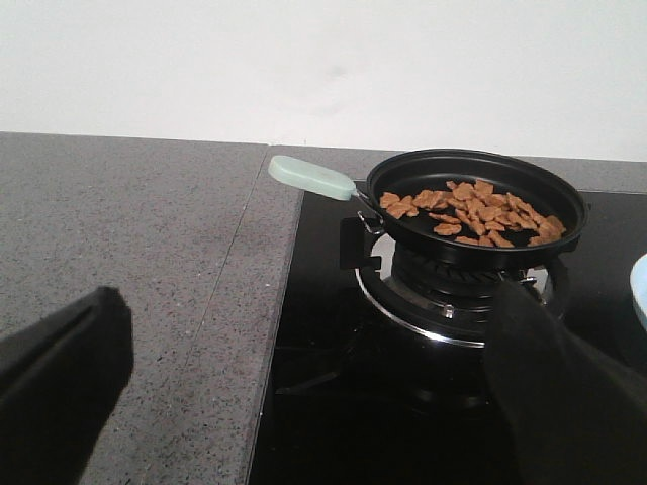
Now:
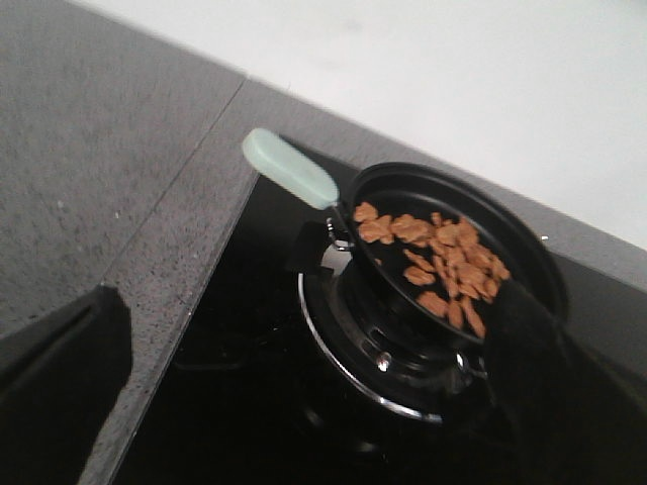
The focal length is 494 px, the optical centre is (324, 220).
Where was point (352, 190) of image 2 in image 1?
[369, 185]
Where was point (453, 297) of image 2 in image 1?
[481, 234]
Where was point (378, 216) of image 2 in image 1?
[400, 199]
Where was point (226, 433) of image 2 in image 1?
[333, 399]
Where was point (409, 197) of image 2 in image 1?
[423, 179]
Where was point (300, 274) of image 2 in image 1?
[356, 269]
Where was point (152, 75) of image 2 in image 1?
[193, 170]
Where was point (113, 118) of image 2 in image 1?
[174, 209]
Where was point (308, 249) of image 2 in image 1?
[352, 241]
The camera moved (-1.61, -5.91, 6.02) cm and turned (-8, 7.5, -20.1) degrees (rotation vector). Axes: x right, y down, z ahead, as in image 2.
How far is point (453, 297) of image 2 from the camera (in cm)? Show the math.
In image 1: (481, 234)
Lens distortion: small
Without the rotation = (481, 234) rotated by (8, -7.5, 20.1) degrees = (411, 207)
Parallax in y = 207 - 297 = -90 px
Pixels from centre = 207 - 220 = -13 px
Depth = (focal length * move down - pixels from centre * move ahead) / parallax = (494 * (-5.91) - (-13) * 6.02) / (-90) = (-2919.54 - (-78.26)) / (-90) = -2841.28 / (-90) = 31.6 cm
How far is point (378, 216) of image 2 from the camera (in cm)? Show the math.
In image 1: (400, 199)
Lens distortion: small
Without the rotation = (400, 199) rotated by (8, -7.5, 20.1) degrees = (351, 147)
Parallax in y = 147 - 216 = -69 px
Pixels from centre = 147 - 220 = -73 px
Depth = (focal length * move down - pixels from centre * move ahead) / parallax = (494 * (-5.91) - (-73) * 6.02) / (-69) = (-2919.54 - (-439.46)) / (-69) = -2480.08 / (-69) = 35.9 cm
